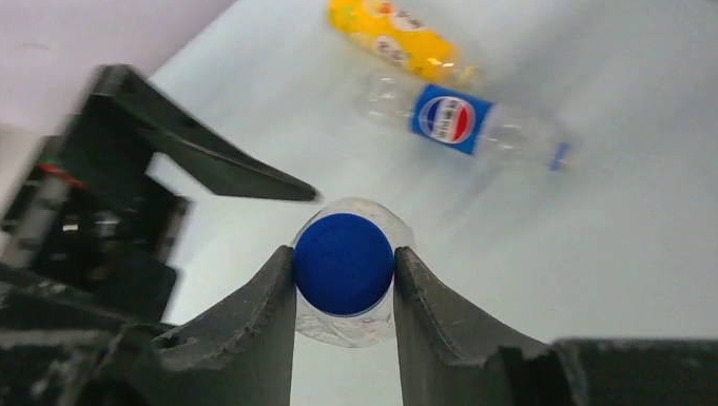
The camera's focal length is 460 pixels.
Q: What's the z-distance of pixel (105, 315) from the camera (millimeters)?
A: 203
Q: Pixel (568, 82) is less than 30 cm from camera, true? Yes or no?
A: no
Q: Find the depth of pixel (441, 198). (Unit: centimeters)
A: 49.3
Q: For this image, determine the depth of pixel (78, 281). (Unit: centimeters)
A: 21.9
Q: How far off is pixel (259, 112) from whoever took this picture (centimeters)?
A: 60.6
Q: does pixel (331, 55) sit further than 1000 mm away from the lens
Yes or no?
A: no
